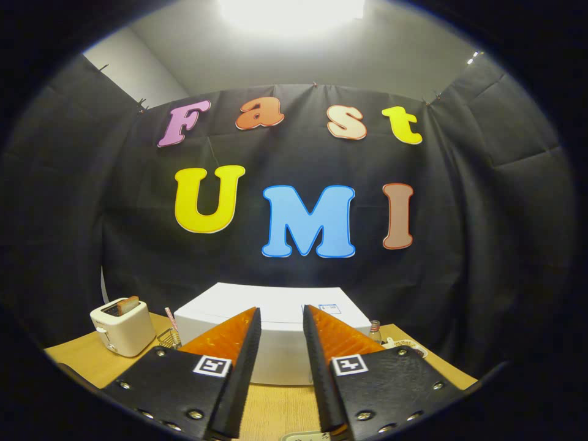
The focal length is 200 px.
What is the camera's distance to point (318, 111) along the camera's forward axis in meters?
0.79

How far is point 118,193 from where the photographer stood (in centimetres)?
67.7

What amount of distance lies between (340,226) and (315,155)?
32.5 centimetres

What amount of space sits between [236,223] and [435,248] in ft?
2.67

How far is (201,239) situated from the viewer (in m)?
0.69

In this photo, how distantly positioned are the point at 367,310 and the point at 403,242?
0.33m

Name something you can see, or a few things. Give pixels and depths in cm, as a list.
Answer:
- white microwave [278,324]: 31.9 cm

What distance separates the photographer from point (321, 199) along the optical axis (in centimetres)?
70.5

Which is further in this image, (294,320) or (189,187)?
(189,187)

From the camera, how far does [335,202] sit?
0.70 m

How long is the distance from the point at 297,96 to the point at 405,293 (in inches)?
44.40

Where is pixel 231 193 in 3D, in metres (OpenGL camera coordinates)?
(-0.232, 0.115, -0.714)

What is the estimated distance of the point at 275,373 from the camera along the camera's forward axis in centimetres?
28.4

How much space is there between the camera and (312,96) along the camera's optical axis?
80.7 cm

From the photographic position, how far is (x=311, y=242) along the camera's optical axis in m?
0.69

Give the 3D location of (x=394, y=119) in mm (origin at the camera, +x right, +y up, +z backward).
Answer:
(503, 575, -783)

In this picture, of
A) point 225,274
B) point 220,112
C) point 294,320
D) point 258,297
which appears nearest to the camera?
point 294,320

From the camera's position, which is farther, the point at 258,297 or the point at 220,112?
the point at 220,112
